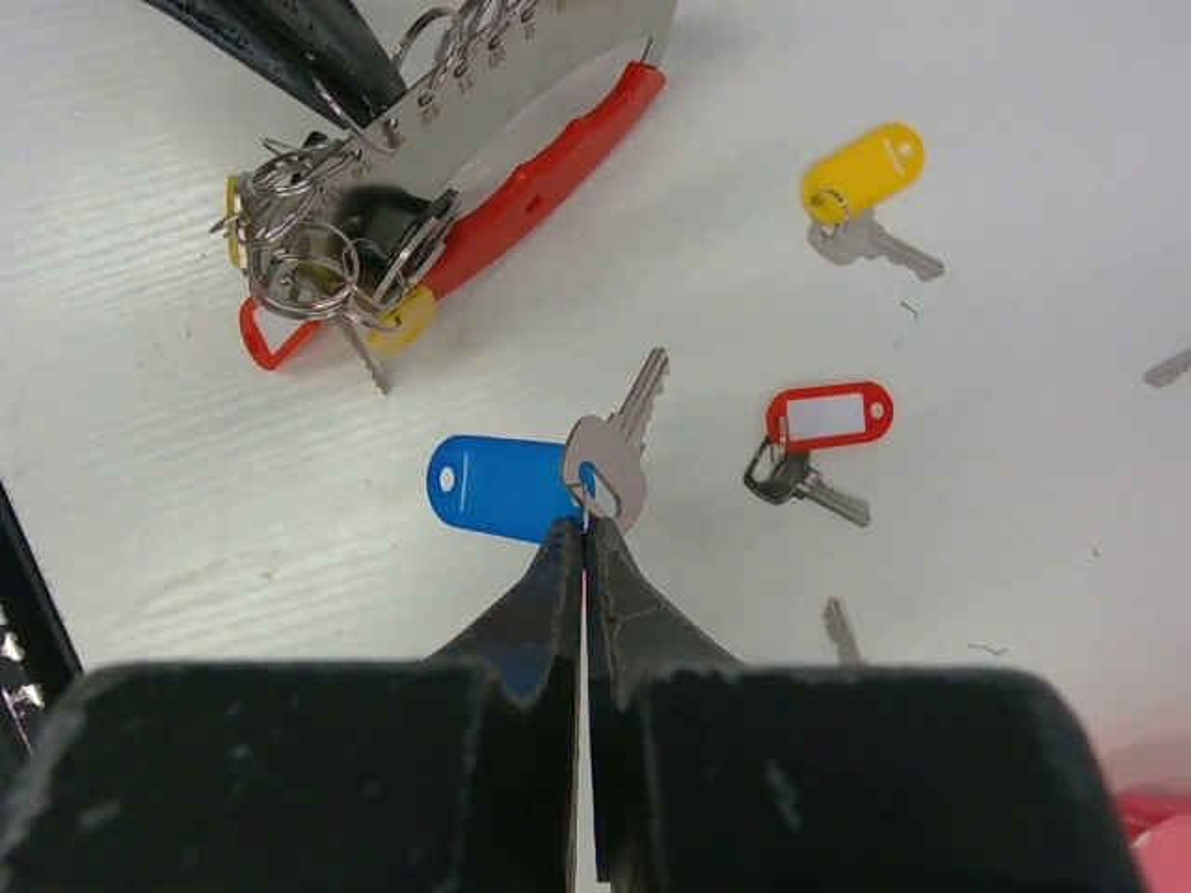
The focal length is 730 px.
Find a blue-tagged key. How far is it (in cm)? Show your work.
Location: (490, 484)
Edge pixels: (500, 535), (509, 439)
Apparent span = sqrt((509 - 500)^2 + (535 - 439)^2) = 96 px
Actual span: about 2.1 cm
Depth = focal length * actual span / apparent span = 730 * 2.1 / 96 = 16.0 cm
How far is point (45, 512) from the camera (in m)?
0.23
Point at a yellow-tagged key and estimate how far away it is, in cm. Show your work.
Location: (875, 166)
Edge pixels: (804, 206), (919, 142)
Apparent span = sqrt((919 - 804)^2 + (206 - 142)^2) = 132 px
Actual span: about 4.8 cm
Depth = focal length * actual span / apparent span = 730 * 4.8 / 132 = 26.5 cm
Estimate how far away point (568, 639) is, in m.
0.09
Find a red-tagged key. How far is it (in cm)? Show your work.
Location: (825, 417)
Edge pixels: (826, 385), (833, 446)
Apparent span = sqrt((833 - 826)^2 + (446 - 385)^2) = 61 px
Actual span: about 2.2 cm
Depth = focal length * actual span / apparent span = 730 * 2.2 / 61 = 26.3 cm
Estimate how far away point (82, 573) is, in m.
0.23
